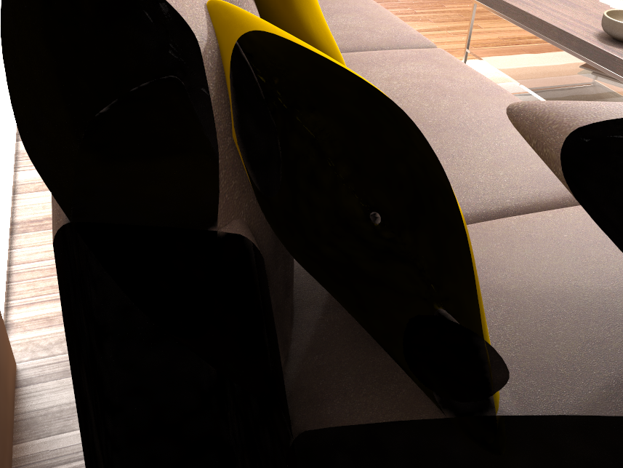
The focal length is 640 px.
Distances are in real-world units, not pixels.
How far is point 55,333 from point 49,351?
0.07 metres

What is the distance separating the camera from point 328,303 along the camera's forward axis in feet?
3.51

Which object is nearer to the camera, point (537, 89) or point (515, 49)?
point (537, 89)

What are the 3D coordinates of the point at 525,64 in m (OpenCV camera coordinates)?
(0.98, -0.78, 2.92)

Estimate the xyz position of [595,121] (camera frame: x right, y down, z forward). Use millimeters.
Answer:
(383, -152, 858)

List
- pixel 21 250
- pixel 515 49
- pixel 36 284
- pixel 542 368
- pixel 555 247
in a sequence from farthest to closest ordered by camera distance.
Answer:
pixel 515 49 > pixel 21 250 > pixel 36 284 > pixel 555 247 > pixel 542 368

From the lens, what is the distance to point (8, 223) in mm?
2124

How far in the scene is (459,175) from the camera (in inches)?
56.3

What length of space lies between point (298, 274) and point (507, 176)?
1.92 feet

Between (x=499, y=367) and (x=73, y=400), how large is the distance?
111cm

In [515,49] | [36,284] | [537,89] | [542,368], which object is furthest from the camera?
[515,49]

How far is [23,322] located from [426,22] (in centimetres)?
340

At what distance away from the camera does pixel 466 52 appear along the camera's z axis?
3.06 meters

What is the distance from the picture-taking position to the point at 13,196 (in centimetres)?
230

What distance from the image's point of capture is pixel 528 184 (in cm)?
142

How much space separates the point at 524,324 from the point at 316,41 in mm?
1068

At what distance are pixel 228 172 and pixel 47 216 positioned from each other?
1.55 metres

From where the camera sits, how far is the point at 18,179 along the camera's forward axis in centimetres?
241

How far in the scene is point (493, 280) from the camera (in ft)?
3.62

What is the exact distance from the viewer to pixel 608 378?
0.91 m

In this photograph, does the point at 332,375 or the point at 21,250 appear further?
the point at 21,250

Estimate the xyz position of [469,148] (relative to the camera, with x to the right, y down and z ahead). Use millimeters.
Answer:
(377, -204, 1522)

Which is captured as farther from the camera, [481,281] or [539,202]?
[539,202]
